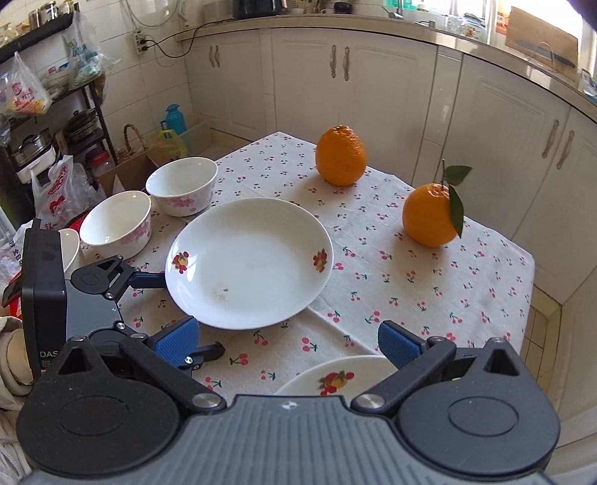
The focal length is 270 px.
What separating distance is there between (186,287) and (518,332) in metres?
0.395

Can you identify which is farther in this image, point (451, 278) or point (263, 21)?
point (263, 21)

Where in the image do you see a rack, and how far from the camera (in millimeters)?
(101, 119), 1048 millimeters

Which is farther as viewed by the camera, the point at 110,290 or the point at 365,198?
the point at 365,198

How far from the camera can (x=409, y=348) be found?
0.315 feet

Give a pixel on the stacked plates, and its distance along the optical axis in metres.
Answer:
[335,377], 0.204 metres

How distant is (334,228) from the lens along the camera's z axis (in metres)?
0.358

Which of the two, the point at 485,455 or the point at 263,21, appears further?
the point at 263,21

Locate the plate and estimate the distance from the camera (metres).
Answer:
(250, 261), 0.325 metres

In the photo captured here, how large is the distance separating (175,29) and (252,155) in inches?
63.24

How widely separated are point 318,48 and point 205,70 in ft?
2.886

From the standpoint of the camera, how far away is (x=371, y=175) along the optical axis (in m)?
0.443

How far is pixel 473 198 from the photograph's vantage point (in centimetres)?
83.0

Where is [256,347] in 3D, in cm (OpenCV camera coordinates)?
(-3.1, 8.7, 25.3)

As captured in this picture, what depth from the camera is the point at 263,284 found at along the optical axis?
0.991 feet

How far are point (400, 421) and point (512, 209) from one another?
3.406 feet

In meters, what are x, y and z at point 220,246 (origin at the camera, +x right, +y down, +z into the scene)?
(-0.084, -0.013, 0.338)

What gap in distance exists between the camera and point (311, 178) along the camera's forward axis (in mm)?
439

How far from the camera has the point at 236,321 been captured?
0.853 feet

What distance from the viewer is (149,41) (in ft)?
3.768
